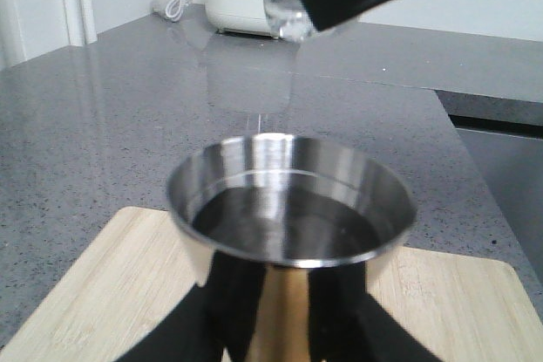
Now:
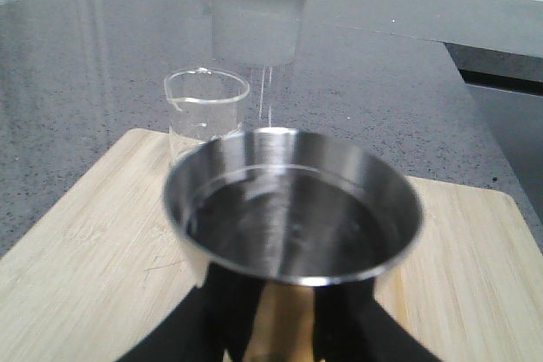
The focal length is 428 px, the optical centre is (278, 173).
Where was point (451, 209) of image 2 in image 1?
[451, 285]
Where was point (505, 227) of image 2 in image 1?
[508, 303]
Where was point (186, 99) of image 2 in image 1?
hidden
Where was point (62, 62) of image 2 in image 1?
[56, 132]
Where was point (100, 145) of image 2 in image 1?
[92, 224]
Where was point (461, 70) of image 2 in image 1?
[453, 116]
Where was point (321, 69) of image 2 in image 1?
[314, 125]
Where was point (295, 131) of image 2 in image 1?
moved
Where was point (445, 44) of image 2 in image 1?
[436, 92]
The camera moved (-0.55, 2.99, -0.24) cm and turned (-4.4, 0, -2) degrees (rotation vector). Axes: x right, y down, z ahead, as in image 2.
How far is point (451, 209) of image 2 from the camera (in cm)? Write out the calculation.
Same point in image 1: (451, 285)
Lens distortion: small
Without the rotation = (451, 285) rotated by (4.4, 0, 2) degrees = (445, 256)
Parallax in y = 256 - 209 = 47 px
Pixels from centre = 256 - 173 = 83 px
Depth = (focal length * move down - pixels from centre * move ahead) / parallax = (428 * 2.99 - 83 * (-0.24)) / 47 = (1279.72 - (-19.92)) / 47 = 1299.64 / 47 = 27.7 cm
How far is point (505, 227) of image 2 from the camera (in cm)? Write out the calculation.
Same point in image 1: (508, 303)
Lens distortion: small
Without the rotation = (508, 303) rotated by (4.4, 0, 2) degrees = (499, 276)
Parallax in y = 276 - 227 = 49 px
Pixels from centre = 276 - 173 = 103 px
Depth = (focal length * move down - pixels from centre * move ahead) / parallax = (428 * 2.99 - 103 * (-0.24)) / 49 = (1279.72 - (-24.72)) / 49 = 1304.44 / 49 = 26.6 cm
